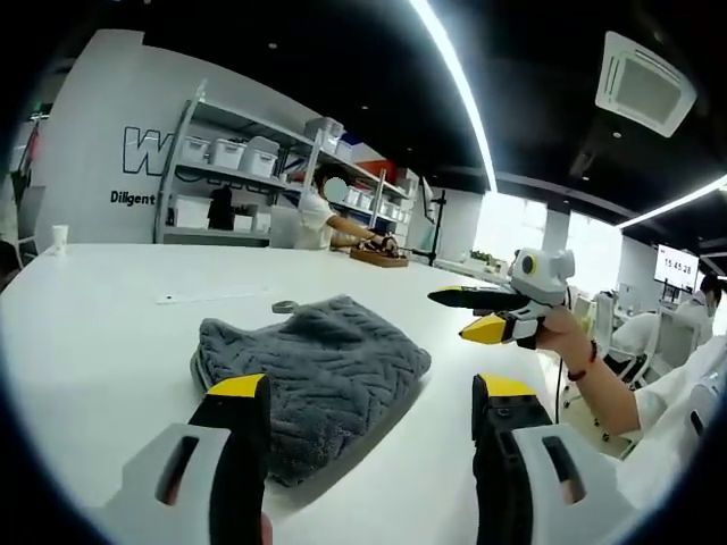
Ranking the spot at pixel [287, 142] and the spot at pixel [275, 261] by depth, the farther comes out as the spot at pixel [287, 142].
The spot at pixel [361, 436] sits 151 mm from the camera.
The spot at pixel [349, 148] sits 2959 mm from the camera.
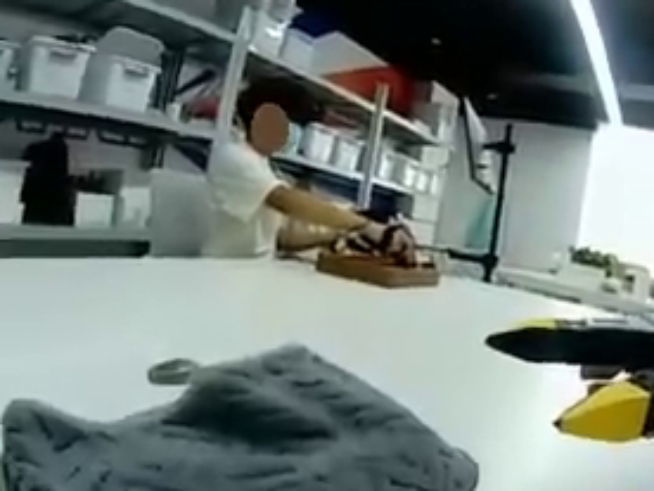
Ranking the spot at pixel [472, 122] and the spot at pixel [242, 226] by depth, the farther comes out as the spot at pixel [472, 122].
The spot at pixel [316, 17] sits 3802 mm from the camera.
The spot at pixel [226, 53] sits 2770 mm from the camera.
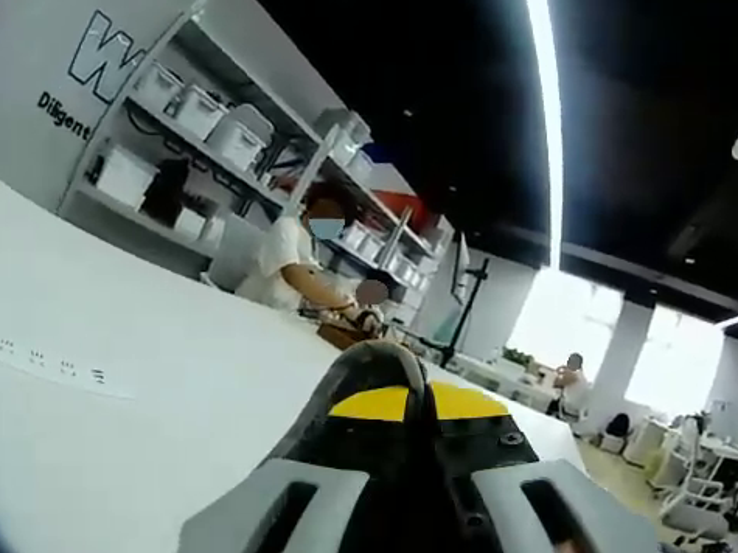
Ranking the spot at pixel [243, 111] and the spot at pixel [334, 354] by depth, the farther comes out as the spot at pixel [243, 111].
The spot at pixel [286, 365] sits 722 mm from the camera.
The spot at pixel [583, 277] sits 4607 mm from the camera.
